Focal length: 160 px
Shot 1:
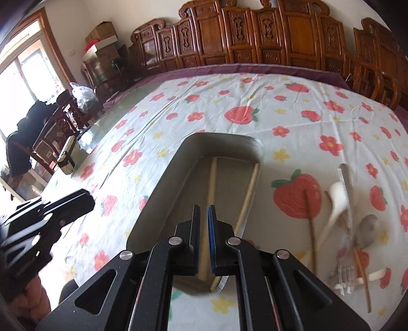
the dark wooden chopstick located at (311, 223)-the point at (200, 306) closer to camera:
the point at (200, 306)
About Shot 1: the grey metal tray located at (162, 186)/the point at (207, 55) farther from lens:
the point at (207, 55)
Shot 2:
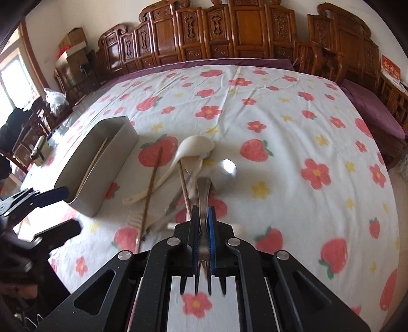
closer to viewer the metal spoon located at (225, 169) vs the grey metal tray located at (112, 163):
the metal spoon
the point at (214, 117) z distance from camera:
309 millimeters
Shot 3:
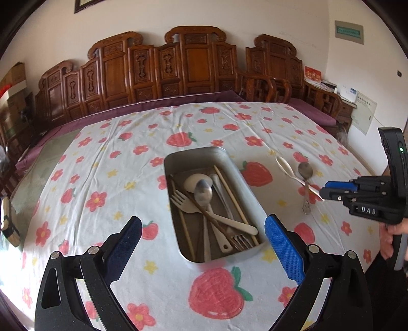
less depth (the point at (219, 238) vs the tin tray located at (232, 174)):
the point at (219, 238)
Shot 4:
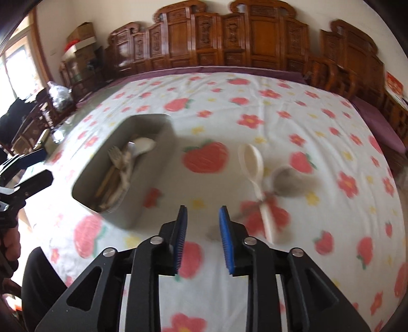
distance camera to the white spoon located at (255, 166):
237 millimeters
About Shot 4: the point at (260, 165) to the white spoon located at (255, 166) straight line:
9 millimeters
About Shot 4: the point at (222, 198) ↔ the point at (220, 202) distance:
7 millimeters
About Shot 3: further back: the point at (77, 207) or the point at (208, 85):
the point at (208, 85)
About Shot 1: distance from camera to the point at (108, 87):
1279 millimeters
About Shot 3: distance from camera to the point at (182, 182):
312 millimeters
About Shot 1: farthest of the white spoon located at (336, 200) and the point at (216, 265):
the white spoon located at (336, 200)
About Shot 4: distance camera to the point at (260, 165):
234 millimeters
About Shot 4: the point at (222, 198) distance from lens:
216 millimeters
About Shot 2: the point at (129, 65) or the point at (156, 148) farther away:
the point at (129, 65)
